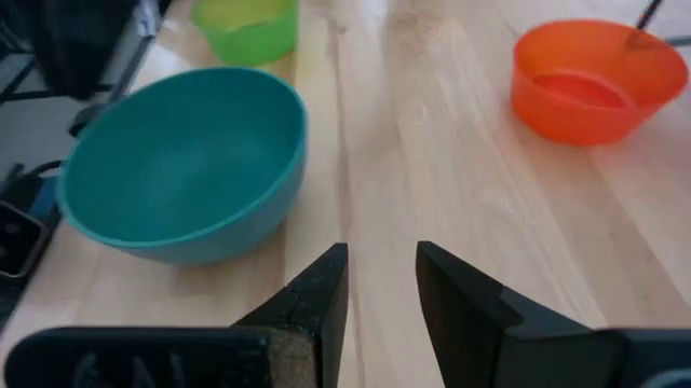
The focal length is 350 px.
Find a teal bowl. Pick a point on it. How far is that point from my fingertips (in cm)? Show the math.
Where the fingertips would meet: pixel (381, 255), depth ≈ 10.9 cm
Teal bowl: pixel (185, 162), depth ≈ 27.0 cm
Forward = object depth − fingertip depth = 27.0 − 10.9 = 16.1 cm
Right of the fingertips ≈ -13.6 cm
Down from the fingertips ≈ -4.4 cm
Distance = √(forward² + right² + down²) = √(16.1² + (-13.6)² + (-4.4)²) = 21.5 cm
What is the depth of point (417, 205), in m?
0.247
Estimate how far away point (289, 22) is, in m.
0.358
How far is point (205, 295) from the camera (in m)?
0.220
